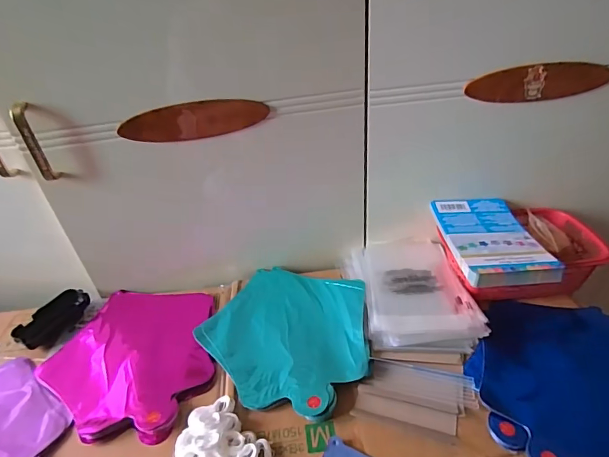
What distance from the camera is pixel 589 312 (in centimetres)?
60.9

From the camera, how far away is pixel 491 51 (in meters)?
0.701

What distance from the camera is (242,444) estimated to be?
0.450 meters

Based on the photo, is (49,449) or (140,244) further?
(140,244)

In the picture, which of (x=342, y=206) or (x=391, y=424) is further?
(x=342, y=206)

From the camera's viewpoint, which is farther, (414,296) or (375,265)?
(375,265)

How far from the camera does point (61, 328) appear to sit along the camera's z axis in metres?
0.639

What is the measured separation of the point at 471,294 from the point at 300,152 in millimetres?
380

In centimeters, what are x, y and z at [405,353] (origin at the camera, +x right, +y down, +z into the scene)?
(13.5, 16.7, 54.8)

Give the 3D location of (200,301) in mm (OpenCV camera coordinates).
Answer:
(-169, 118, 661)

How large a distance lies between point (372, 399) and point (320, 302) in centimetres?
17.4

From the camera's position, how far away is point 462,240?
58.1cm

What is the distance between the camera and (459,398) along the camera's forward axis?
1.605 ft

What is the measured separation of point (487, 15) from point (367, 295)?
501mm

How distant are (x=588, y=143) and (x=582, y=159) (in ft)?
0.102

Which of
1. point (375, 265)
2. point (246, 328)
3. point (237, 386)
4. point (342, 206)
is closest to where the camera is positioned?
point (237, 386)

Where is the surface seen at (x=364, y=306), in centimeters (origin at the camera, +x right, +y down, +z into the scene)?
(8.6, 11.3, 59.2)

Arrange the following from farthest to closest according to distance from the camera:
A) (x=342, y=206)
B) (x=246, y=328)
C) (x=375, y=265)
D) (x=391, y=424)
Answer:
(x=342, y=206), (x=375, y=265), (x=246, y=328), (x=391, y=424)

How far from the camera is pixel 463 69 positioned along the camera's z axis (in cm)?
72.9

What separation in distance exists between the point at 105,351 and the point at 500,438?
521mm

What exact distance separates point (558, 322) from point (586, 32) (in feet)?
1.454

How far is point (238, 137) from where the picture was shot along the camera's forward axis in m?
0.754

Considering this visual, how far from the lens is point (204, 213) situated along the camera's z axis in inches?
29.76
